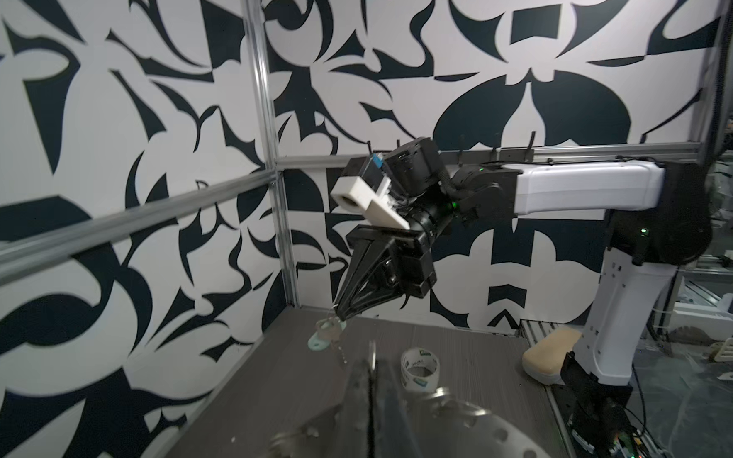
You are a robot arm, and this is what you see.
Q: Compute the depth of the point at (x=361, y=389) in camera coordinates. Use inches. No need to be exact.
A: The camera is 3 inches from the point at (x=361, y=389).
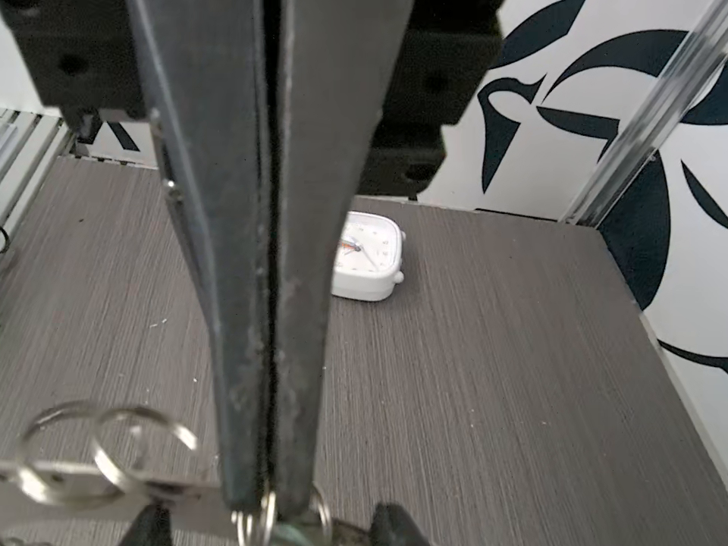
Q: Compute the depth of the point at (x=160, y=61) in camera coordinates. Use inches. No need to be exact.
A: The camera is 3 inches from the point at (x=160, y=61).
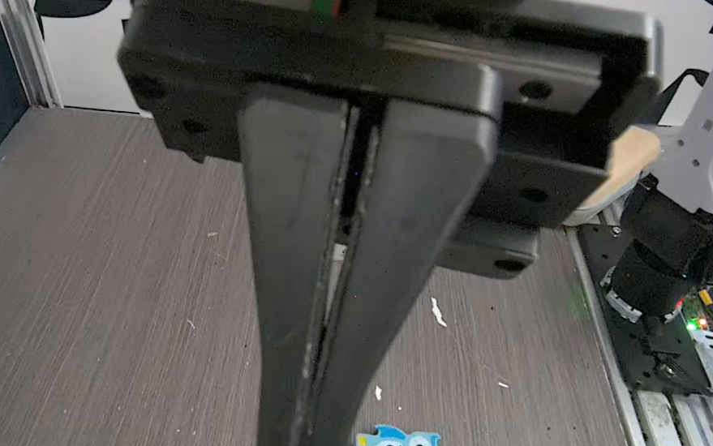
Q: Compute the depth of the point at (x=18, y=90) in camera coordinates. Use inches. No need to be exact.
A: The camera is 29 inches from the point at (x=18, y=90).
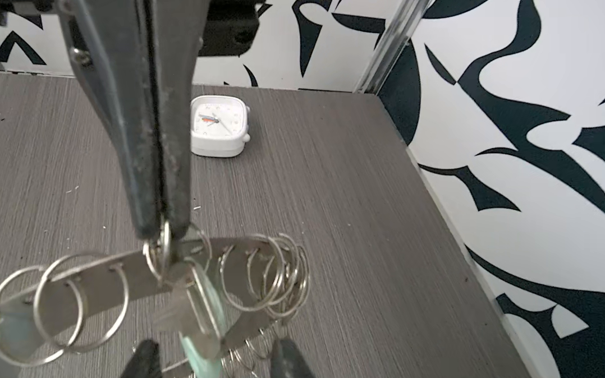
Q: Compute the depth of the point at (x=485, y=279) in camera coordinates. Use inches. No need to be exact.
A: The camera is 24 inches from the point at (x=485, y=279).
